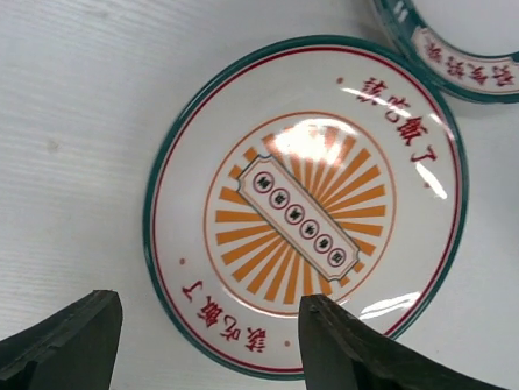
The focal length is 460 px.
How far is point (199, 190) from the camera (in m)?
0.25
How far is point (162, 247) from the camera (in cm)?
24.6
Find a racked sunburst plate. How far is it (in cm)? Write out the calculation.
Pixel: (311, 172)
Opposite edges: (149, 267), (459, 138)
Size in pixels = √((459 - 149)² + (267 - 138)²) = 336 px
True size ≈ 19.6 cm
Depth = focal length × true size / size in pixels = 460 × 19.6 / 336 = 26.8 cm
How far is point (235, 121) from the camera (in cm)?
24.6
